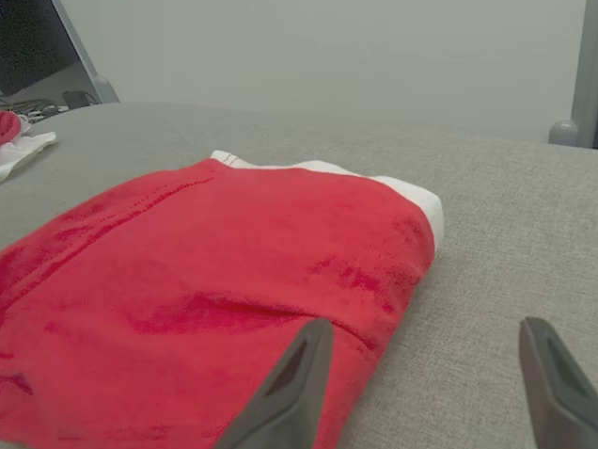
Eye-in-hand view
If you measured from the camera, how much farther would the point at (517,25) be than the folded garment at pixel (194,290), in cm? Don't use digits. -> forty centimetres
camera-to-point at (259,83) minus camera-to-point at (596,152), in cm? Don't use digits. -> sixty centimetres
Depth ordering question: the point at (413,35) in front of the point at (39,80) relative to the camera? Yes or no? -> yes
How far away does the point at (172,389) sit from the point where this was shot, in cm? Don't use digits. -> fifteen centimetres
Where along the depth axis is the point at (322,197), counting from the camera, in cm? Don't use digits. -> twenty centimetres
